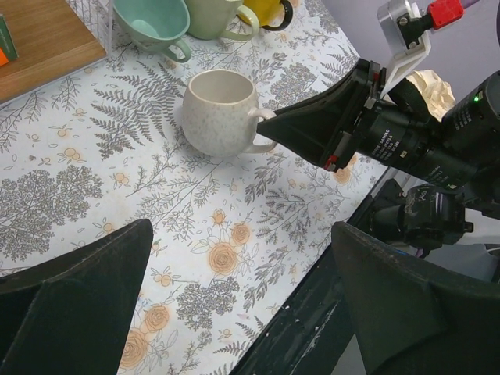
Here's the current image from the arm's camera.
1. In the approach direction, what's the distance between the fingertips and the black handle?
The black handle: 40.0 cm.
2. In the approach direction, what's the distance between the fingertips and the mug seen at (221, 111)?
The mug seen at (221, 111): 19.4 cm.
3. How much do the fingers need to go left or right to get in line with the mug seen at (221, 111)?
That's 2.4 cm to the left.
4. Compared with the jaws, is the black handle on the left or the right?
Right, I think.
